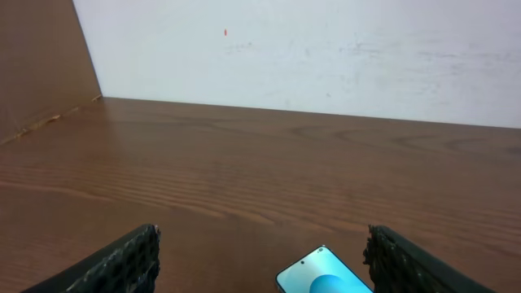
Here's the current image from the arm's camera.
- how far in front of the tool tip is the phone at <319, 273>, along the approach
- 104 mm.
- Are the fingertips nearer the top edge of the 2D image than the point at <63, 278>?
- Yes.
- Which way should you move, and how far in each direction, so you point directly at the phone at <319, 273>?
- Right: 55 mm and down: 150 mm.
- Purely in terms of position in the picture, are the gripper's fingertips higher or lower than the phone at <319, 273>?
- Higher.
